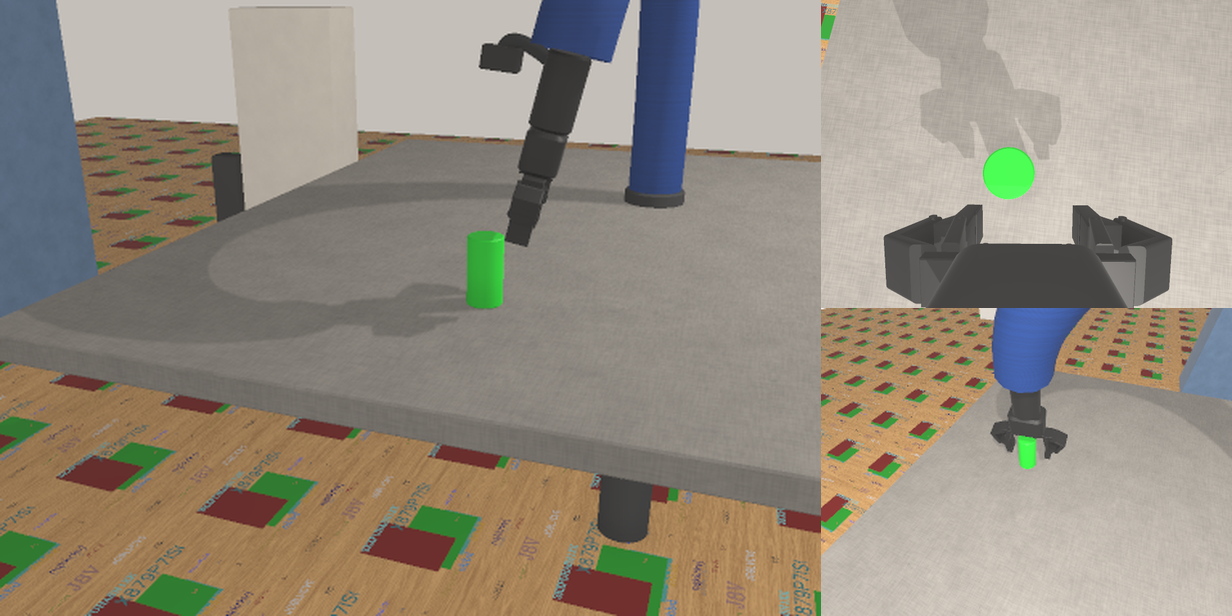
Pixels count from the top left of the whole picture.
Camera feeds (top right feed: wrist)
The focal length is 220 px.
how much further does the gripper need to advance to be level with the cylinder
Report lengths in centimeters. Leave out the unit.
0.8
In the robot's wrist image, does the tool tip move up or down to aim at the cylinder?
up
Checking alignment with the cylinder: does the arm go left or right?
left
